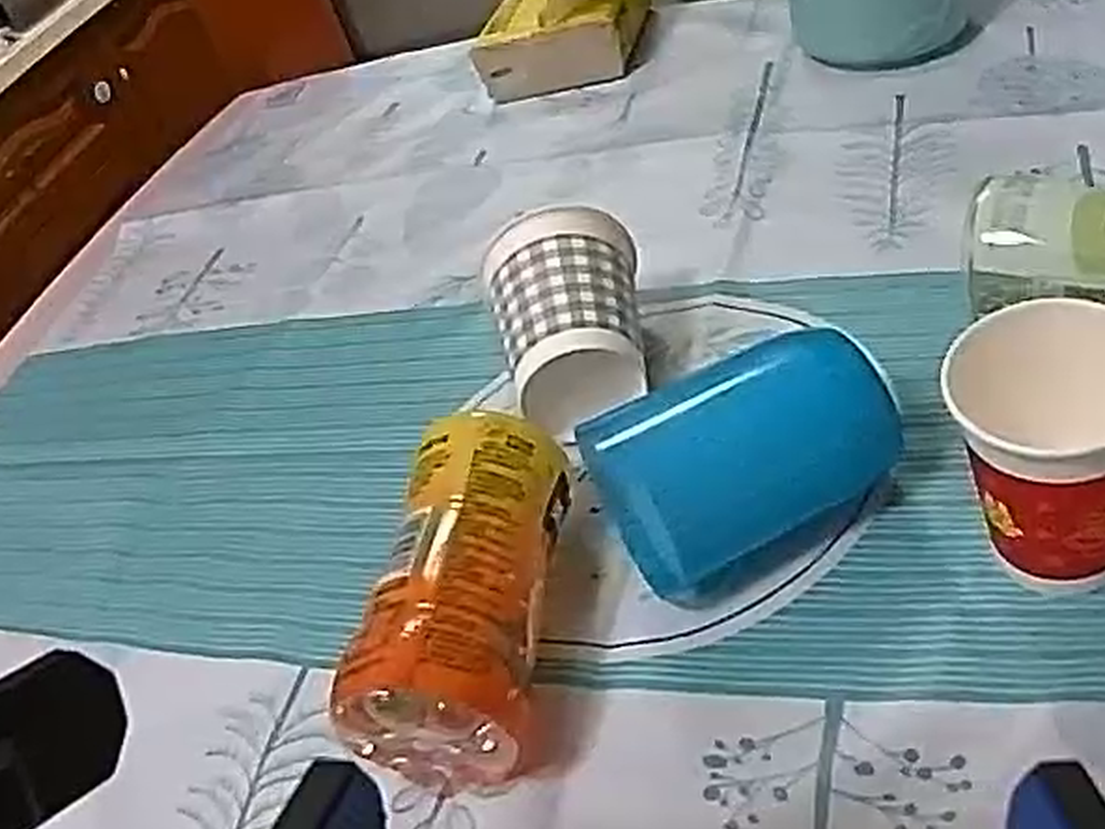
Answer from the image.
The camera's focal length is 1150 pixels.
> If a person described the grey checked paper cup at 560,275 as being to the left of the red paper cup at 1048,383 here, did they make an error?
No.
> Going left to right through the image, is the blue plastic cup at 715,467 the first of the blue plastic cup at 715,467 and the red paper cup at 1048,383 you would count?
Yes.
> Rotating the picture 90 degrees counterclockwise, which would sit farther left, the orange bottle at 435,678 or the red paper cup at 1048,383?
The red paper cup.
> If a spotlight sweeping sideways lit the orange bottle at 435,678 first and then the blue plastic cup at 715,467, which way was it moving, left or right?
Right.
